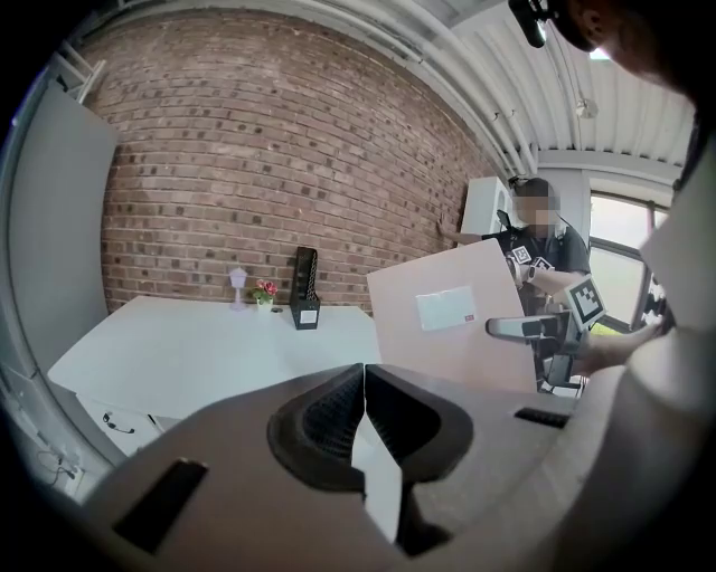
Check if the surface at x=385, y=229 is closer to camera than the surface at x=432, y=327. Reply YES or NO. NO
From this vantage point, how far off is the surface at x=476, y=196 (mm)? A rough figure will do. 1140 millimetres
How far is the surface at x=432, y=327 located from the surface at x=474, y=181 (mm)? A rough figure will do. 1555 millimetres
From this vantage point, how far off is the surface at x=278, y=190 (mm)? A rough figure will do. 663 millimetres
